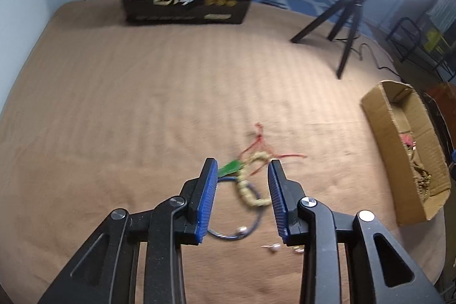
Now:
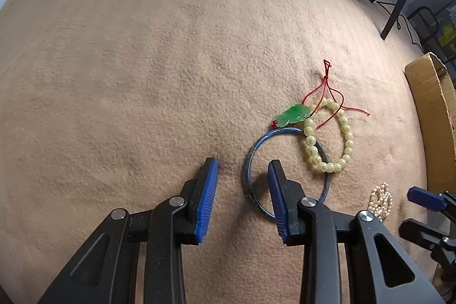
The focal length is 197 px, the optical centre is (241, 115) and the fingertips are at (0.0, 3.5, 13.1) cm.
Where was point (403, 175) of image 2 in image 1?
[353, 201]
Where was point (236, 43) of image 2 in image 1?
[191, 121]
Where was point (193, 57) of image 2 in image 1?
[163, 134]
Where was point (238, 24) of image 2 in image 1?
[192, 104]
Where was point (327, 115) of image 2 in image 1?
[261, 164]
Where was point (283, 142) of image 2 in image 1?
[222, 187]
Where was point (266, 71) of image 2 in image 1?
[211, 139]
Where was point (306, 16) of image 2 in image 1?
[250, 84]
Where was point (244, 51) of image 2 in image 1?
[196, 126]
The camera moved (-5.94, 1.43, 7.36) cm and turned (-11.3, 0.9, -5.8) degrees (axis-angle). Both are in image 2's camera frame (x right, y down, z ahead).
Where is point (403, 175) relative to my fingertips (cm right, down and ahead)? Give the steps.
Same point in image 1: (353, 201)
Lens distortion: too large to triangulate
Depth by eye ≈ 17.2 cm
Right of the camera ≈ 20.1 cm
Down from the camera ≈ 7.5 cm
From the fingertips = (right, down, depth) − fingertips = (20.1, 7.5, 17.2) − (0.0, 3.5, 13.1) = (20.1, 4.0, 4.1) cm
Between the fingers? no
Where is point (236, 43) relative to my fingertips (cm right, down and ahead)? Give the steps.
Same point in image 1: (191, 121)
Lens distortion: small
With the camera's turn undone = (191, 121) rotated by (11.3, -0.9, 5.8) degrees = (188, 76)
Shift in x = 188 − 236 = -48 px
Pixels from centre = 188 − 241 = -53 px
Depth = (focal length × move right − pixels from centre × move ahead) / shift = (197 × (-5.94) − (-53) × 7.36) / (-48) = (-1170.18 − (-390.08)) / (-48) = -780.1 / (-48) = 16.3 cm
Right of the camera ≈ -0.4 cm
Down from the camera ≈ -6.1 cm
From the fingertips = (right, down, depth) − fingertips = (-0.4, -6.1, 16.3) − (0.0, 3.5, 13.1) = (-0.4, -9.6, 3.2) cm
Between the fingers? no
